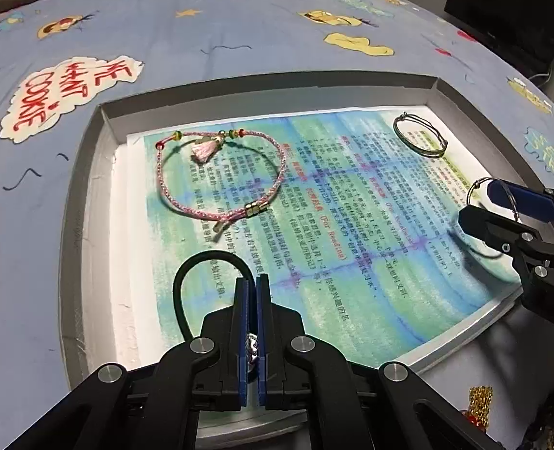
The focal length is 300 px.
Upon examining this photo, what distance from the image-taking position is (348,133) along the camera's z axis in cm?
21.0

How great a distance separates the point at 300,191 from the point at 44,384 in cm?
16.9

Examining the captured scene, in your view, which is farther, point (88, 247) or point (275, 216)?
point (275, 216)

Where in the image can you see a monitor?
[505,10]

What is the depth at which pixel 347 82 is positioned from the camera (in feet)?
0.70

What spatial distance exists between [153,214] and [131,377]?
10.3cm

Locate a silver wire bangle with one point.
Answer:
(420, 135)

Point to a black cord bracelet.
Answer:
(200, 276)

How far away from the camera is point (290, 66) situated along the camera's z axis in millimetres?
271

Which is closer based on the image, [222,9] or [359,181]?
[359,181]

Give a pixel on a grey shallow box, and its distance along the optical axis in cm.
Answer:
(80, 204), 12.1 cm

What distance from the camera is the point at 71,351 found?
0.08 meters

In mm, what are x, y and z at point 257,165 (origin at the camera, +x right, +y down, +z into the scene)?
(-12, -37, 181)

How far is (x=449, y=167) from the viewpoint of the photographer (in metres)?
0.21

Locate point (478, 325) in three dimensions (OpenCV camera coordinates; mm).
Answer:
(88, 44, 102)

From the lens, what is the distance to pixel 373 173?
189 mm

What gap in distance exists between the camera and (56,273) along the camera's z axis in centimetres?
12.0

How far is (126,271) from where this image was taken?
0.13 metres

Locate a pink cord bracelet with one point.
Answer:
(220, 180)

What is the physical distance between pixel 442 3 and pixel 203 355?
6.764 ft

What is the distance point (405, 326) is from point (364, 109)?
0.18 m

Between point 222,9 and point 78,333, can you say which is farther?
point 222,9
